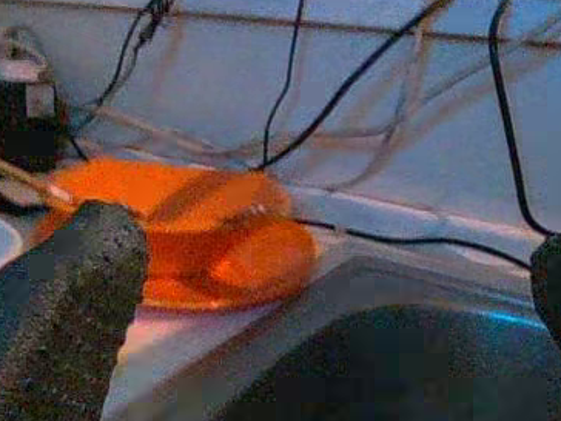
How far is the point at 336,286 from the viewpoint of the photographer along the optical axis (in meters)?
0.470

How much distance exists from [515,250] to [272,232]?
0.205 m

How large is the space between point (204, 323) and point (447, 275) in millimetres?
218

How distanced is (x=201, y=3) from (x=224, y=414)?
0.429m

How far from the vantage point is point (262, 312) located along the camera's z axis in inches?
16.40

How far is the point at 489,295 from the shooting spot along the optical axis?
47.4cm

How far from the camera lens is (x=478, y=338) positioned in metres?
0.452

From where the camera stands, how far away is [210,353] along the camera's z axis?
0.357m

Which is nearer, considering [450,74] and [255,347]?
[255,347]

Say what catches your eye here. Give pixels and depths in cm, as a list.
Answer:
- orange plate [224,269]: 46.3 cm

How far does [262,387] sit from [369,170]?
0.277 meters

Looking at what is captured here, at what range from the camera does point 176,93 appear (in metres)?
0.657

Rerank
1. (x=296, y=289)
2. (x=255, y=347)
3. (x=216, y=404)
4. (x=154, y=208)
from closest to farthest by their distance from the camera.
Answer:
(x=216, y=404)
(x=255, y=347)
(x=296, y=289)
(x=154, y=208)

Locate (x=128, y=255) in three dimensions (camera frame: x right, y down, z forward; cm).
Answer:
(-2.3, 0.7, 9.4)

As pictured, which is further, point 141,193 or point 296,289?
point 141,193

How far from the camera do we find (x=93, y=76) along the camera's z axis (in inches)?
28.13

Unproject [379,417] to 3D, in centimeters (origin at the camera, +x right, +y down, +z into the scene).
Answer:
(7.3, 15.2, 45.5)

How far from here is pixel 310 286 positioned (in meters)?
0.465
